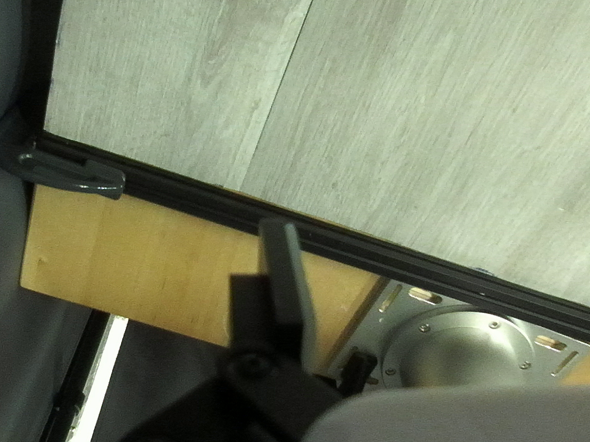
Q1. how far the surface at column 99, row 28 from the surface at column 197, row 65
[cm]
A1. 7.1 centimeters.

Q2. From the camera, how far is the surface at column 197, row 65 (cm)?
A2. 44.1 centimeters.

Q3. Is the surface at column 534, row 304 nearer the camera than the surface at column 59, row 137, or is it the reverse?
A3. The surface at column 59, row 137.

